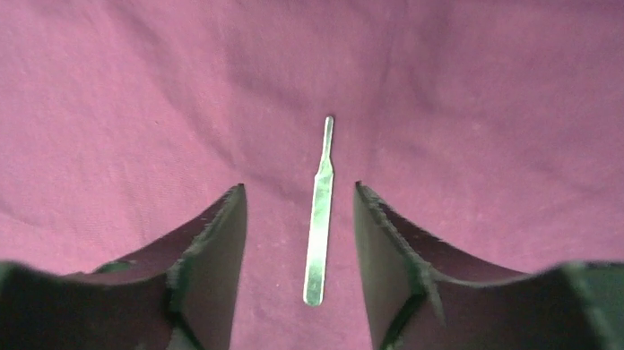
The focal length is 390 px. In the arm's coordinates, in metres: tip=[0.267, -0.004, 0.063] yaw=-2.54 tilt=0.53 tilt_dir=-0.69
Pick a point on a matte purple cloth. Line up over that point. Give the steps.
Matte purple cloth: at (145, 59)
Going straight down, the gripper lands at: (317, 144)
Error right in the image ≈ -0.088 m
Error up in the image ≈ 0.041 m
Image right, in the arm's axes = (cos(yaw), sin(yaw)) = (cos(-2.54), sin(-2.54)) = (-0.824, -0.566)
Image up, in the arm's axes = (-sin(yaw), cos(yaw)) = (0.566, -0.824)
Move = error right × image right + error up × image up = -0.088 × (-0.824, -0.566) + 0.041 × (0.566, -0.824) = (0.096, 0.016) m
Target = tip + move = (0.267, -0.004) + (0.096, 0.016) = (0.363, 0.012) m
Length of the move = √(0.096² + 0.016²) = 0.097 m
Lined up to begin with (within 0.02 m)? 0.097 ≥ 0.02, so no
